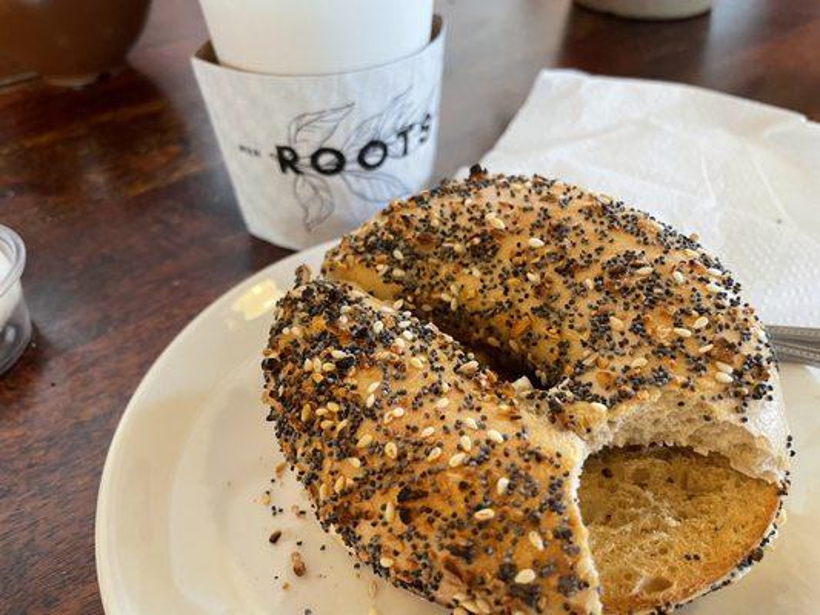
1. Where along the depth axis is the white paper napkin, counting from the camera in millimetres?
389 mm
